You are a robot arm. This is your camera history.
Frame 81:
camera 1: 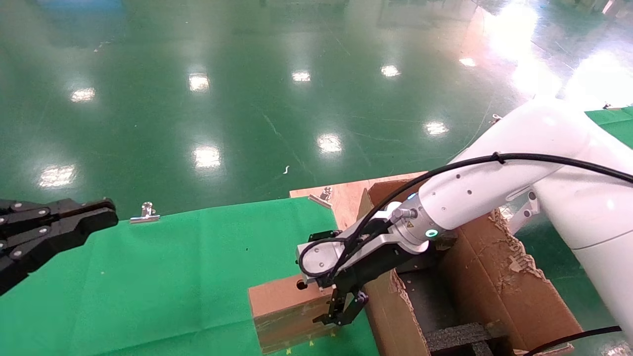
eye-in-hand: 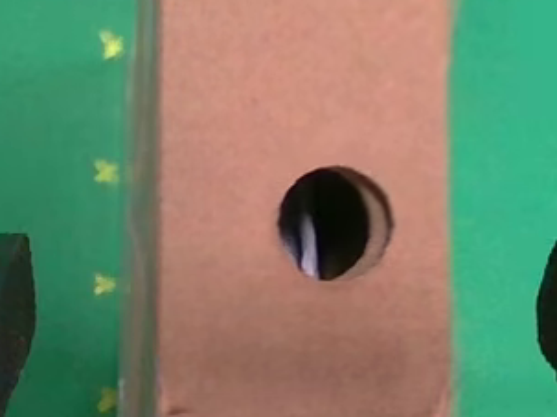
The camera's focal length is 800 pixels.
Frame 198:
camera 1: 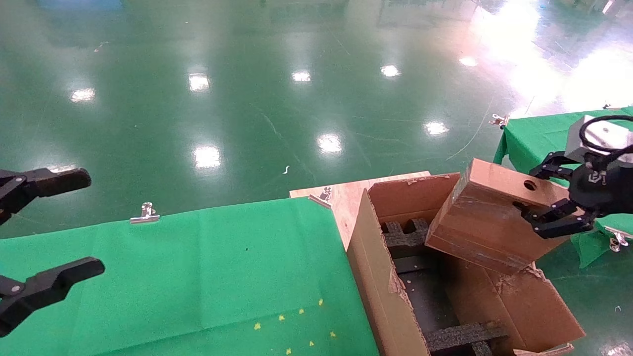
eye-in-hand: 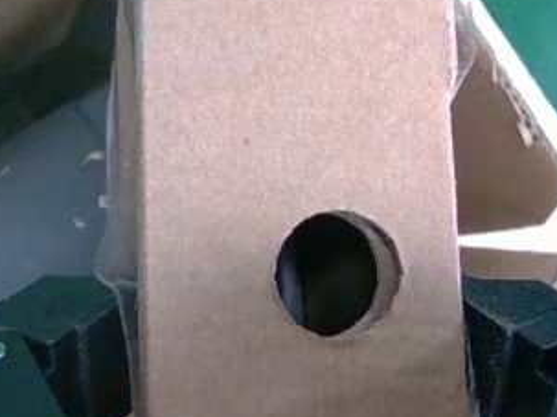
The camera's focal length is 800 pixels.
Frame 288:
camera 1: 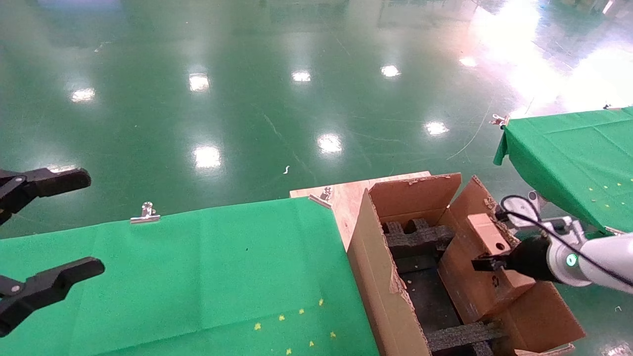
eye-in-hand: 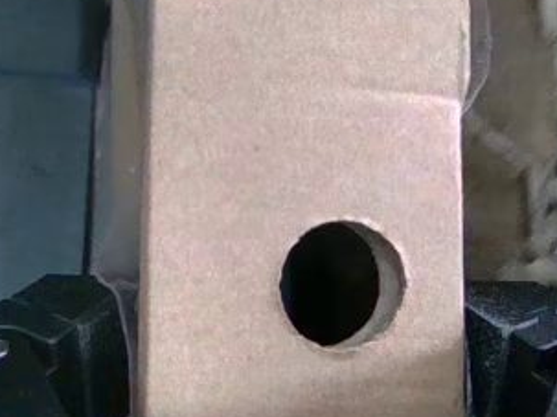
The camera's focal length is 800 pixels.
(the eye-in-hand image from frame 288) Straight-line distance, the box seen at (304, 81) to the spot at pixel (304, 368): 1.7 in.
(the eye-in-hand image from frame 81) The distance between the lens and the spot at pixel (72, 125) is 12.8 in.
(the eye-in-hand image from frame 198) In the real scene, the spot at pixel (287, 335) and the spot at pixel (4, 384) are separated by 1.6 in, point to point.
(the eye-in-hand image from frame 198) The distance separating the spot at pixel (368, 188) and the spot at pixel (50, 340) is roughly 2.1 in.
